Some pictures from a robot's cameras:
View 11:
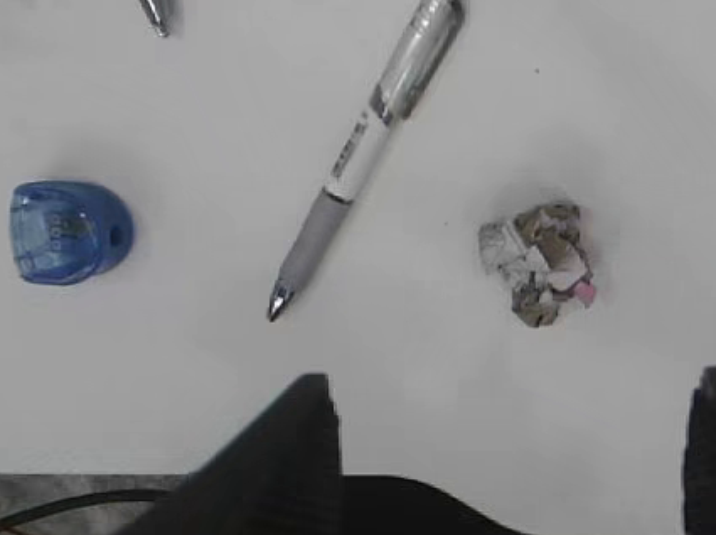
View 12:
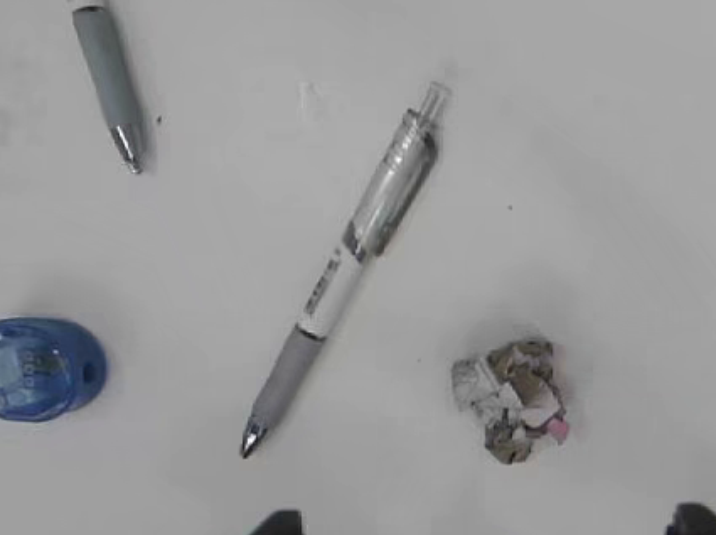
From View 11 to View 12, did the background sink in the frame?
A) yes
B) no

A

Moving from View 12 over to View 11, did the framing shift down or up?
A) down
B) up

A

